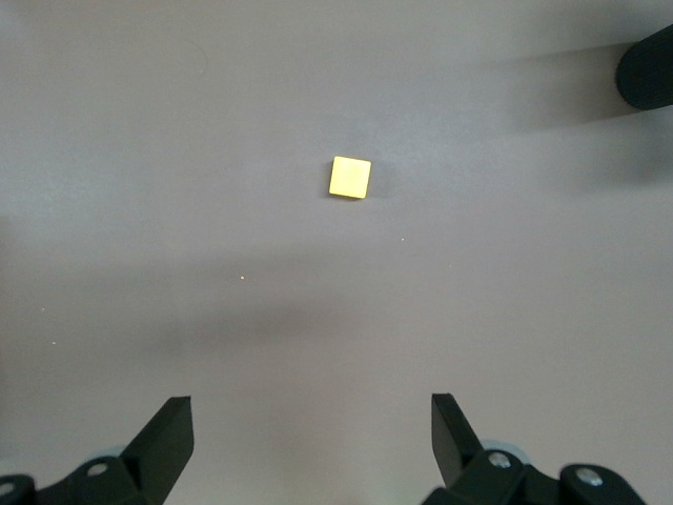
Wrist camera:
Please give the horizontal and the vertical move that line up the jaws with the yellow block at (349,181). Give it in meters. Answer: Right by 0.028m, up by 0.111m
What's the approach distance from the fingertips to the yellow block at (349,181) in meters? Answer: 0.389m
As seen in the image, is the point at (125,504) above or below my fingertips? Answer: Below
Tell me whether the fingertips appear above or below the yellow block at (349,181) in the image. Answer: Below
